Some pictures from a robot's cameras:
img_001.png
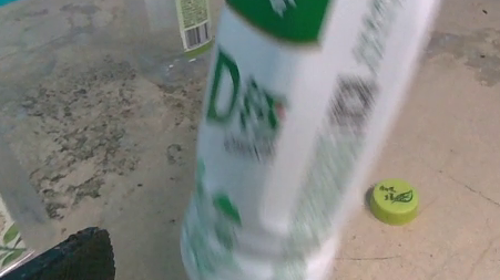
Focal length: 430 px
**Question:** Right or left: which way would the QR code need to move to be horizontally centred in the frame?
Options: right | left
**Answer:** left

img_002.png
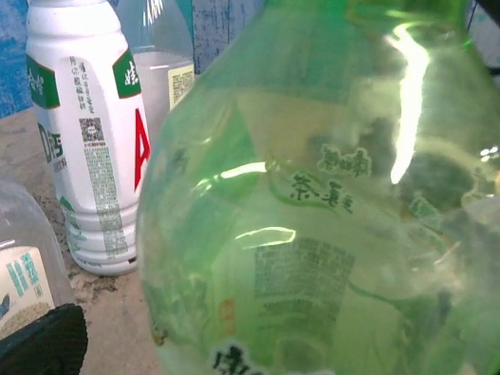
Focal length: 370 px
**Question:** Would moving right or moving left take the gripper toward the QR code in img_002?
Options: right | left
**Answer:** left

